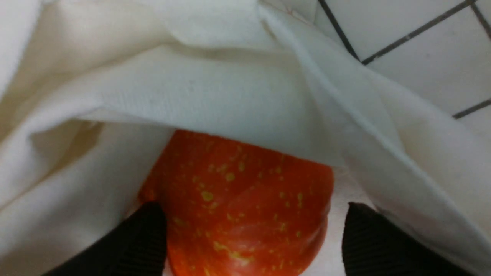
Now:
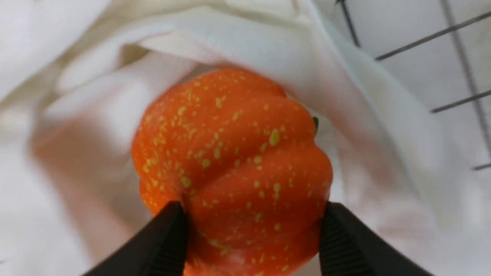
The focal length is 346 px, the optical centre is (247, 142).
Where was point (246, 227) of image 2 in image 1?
moved
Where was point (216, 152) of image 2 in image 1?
moved
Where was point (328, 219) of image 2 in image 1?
on the gripper
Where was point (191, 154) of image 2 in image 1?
moved
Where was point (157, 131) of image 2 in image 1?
moved
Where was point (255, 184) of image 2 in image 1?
moved
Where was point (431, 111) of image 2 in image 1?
[459, 115]
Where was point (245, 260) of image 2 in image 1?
moved
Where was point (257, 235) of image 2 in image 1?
moved
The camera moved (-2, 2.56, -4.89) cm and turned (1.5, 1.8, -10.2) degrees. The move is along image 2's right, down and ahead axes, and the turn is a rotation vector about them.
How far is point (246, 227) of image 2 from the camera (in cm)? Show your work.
In image 1: it moved, so can't triangulate
Depth by eye ≈ 9.5 cm
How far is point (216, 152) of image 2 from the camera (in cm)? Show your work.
In image 1: it moved, so can't triangulate
Depth by eye ≈ 9.4 cm
